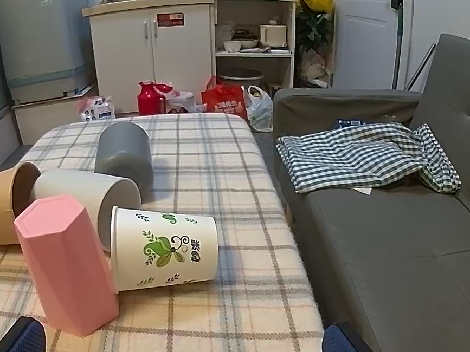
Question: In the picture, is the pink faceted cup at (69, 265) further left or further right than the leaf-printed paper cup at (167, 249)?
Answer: Left

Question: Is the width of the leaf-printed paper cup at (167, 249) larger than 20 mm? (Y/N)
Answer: Y

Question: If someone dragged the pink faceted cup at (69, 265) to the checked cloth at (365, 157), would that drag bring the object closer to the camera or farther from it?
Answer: Farther

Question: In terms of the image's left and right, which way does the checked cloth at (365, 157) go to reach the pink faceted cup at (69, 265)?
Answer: Left

